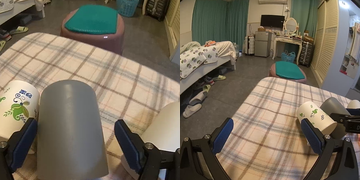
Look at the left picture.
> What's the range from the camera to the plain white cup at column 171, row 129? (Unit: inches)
4.1 inches
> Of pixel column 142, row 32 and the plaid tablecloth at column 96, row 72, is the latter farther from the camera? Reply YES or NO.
NO
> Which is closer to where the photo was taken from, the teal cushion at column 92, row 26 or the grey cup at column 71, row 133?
the grey cup
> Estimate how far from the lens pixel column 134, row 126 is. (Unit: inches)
6.7 inches
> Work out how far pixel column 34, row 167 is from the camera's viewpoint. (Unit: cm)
12.7 centimetres
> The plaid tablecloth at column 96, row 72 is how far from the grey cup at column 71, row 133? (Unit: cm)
14.4 centimetres
